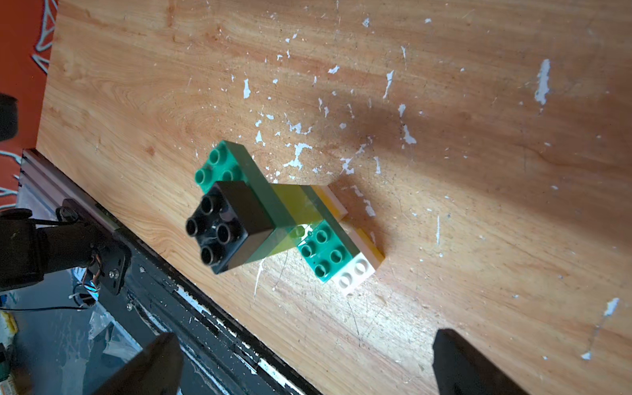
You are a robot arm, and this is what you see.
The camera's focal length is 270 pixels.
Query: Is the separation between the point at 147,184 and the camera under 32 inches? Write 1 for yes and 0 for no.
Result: 1
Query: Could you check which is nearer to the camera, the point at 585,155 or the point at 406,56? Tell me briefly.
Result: The point at 585,155 is closer to the camera.
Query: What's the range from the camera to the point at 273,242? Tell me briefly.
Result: I'd estimate 5.9 inches.
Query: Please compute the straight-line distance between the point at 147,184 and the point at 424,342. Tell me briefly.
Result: I get 14.7 inches.
